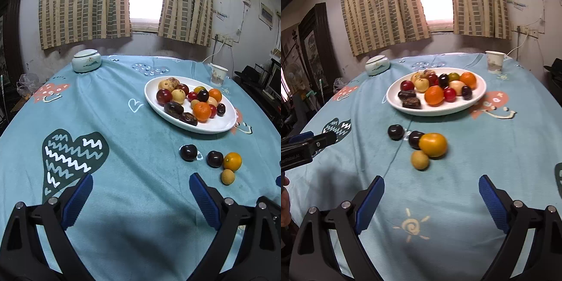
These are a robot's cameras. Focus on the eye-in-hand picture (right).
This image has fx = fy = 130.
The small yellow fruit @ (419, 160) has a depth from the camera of 18.5 cm.
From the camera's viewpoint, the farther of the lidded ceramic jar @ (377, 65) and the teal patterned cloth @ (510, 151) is the lidded ceramic jar.
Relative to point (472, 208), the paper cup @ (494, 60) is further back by 21.0 cm.
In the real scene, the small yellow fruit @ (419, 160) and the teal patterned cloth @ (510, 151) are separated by 14.4 cm, point to point.
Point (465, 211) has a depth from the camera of 14.0 cm.
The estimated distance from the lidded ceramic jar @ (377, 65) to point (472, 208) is 69.0 cm.
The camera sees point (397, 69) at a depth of 56.7 cm.
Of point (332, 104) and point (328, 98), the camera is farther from point (328, 98).
